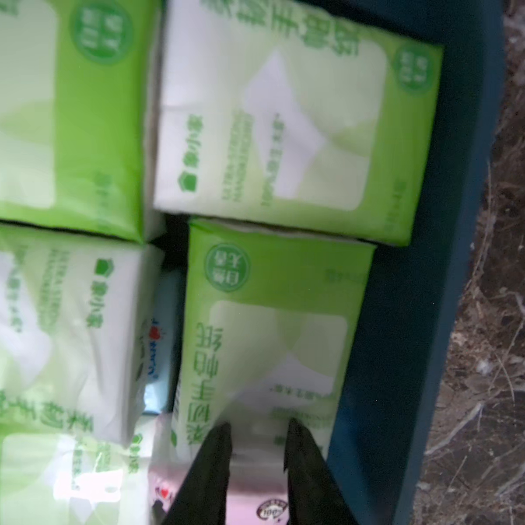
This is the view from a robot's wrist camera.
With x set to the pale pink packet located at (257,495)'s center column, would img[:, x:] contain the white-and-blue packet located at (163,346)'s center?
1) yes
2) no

2

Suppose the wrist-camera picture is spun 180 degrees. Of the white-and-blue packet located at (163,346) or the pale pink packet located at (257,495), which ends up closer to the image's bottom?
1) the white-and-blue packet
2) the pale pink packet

1

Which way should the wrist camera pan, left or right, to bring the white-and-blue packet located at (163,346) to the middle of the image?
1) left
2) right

1

